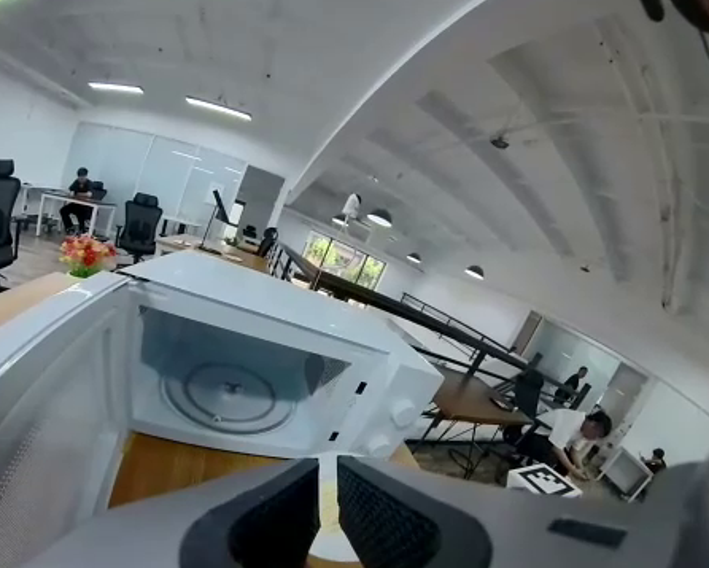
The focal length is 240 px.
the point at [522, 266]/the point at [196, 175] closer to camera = The point at [196, 175].
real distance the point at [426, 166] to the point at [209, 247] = 380 cm.
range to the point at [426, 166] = 416 cm.
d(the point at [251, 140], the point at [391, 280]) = 436 cm.
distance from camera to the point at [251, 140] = 445 cm.
